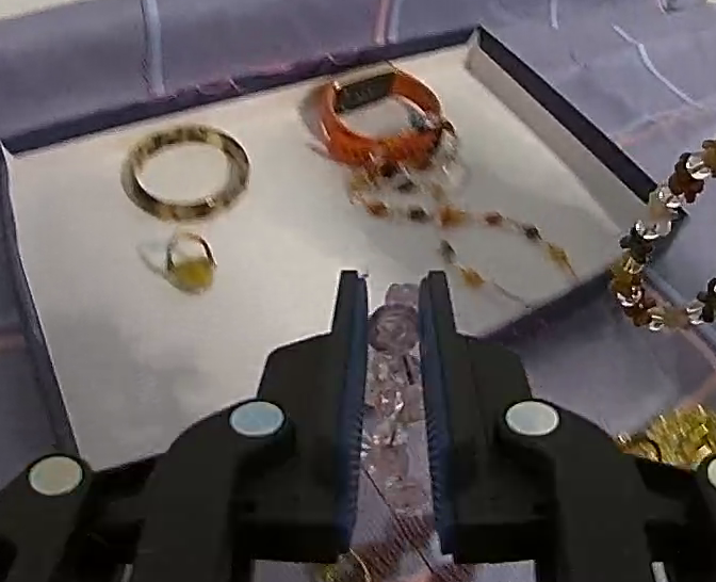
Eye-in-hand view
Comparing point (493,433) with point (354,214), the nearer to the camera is point (493,433).
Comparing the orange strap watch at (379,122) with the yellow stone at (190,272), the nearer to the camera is the yellow stone.
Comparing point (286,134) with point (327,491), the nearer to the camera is point (327,491).
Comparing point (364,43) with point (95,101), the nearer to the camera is point (95,101).
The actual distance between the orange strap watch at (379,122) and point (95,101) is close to 18 centimeters.
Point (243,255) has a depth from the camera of 30 centimeters.
